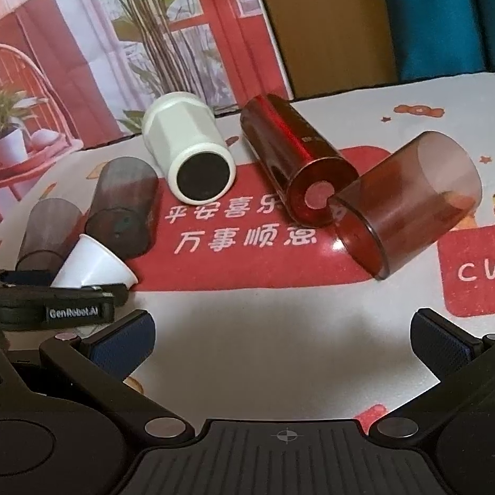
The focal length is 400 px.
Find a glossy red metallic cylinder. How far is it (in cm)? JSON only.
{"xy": [305, 170], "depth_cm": 29.7}
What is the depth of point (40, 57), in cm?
69.3
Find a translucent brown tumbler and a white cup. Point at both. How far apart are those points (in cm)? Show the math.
Translucent brown tumbler: at (396, 210), depth ≈ 23.7 cm
White cup: at (184, 141), depth ≈ 36.9 cm
Difference in the image plane ≈ 18.0 cm
Depth difference = 36.9 − 23.7 = 13.2 cm
Distance = √(difference in the image plane² + depth difference²) = √(18.0² + 13.2²) = 22.3 cm
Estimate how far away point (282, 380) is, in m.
0.230
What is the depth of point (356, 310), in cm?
25.4
